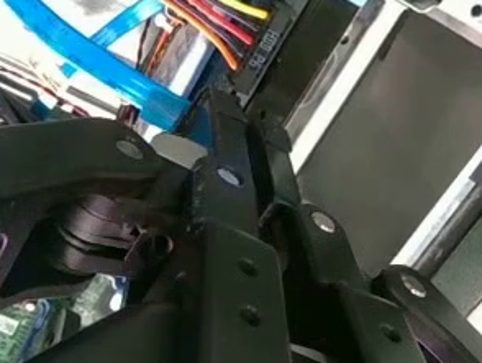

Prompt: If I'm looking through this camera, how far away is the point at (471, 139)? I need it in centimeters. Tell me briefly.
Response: Somewhere near 19.2 cm.

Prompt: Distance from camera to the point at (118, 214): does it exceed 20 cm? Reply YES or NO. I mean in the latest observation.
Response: NO

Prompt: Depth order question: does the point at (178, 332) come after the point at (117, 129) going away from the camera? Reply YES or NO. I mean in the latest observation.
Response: NO

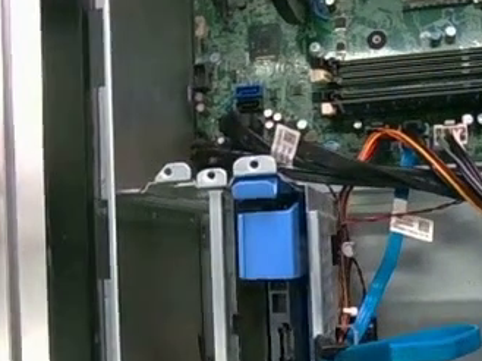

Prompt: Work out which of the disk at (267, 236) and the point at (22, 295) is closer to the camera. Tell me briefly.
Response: The disk at (267, 236) is closer.

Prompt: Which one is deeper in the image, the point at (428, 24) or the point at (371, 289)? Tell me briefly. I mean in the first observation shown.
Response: The point at (428, 24) lies farther out.

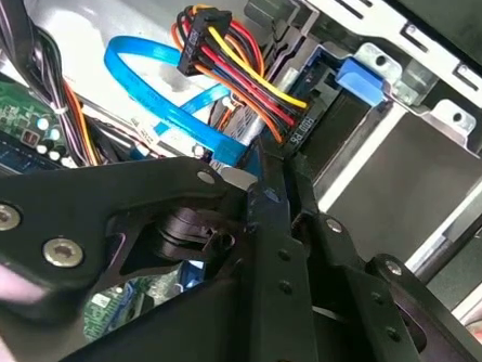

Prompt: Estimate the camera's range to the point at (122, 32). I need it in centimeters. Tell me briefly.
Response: Estimated at 29.2 cm.

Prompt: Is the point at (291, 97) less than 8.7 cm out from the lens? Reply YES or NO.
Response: NO

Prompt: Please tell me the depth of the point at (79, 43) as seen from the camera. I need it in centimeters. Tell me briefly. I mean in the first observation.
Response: Maybe 17.1 cm.

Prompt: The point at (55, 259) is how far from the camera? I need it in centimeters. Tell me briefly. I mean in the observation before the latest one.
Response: Its depth is about 23.3 cm.

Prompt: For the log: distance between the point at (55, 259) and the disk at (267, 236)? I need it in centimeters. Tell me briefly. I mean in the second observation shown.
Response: Approximately 8.4 cm.

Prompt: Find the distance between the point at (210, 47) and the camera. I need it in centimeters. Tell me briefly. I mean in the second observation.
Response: Approximately 39.6 cm.

